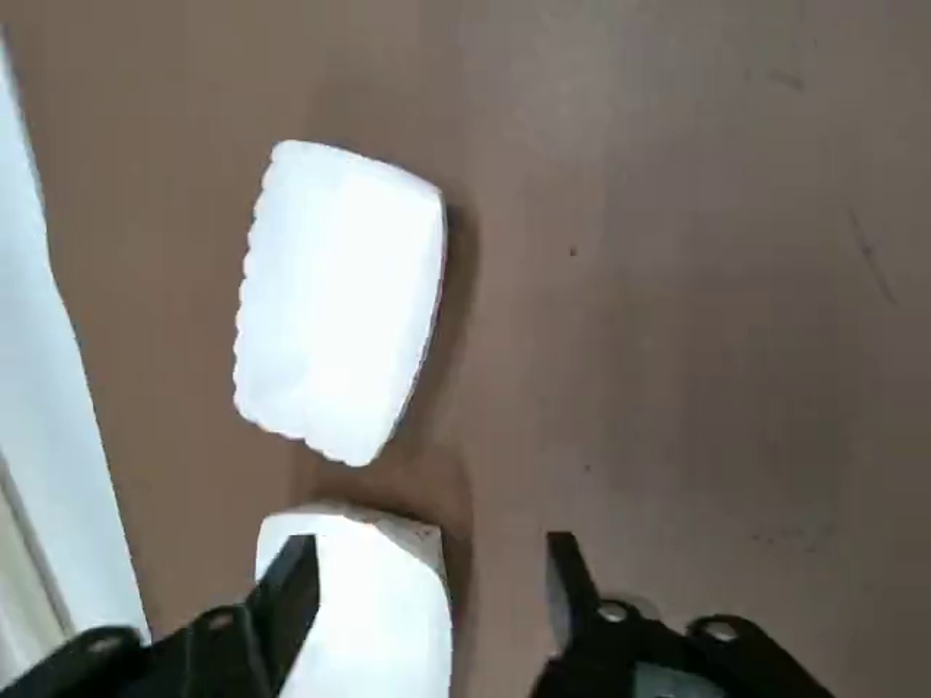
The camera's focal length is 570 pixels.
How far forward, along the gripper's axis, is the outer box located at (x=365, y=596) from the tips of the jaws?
11.6 centimeters
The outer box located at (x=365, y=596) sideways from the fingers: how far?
left: 4.3 centimeters
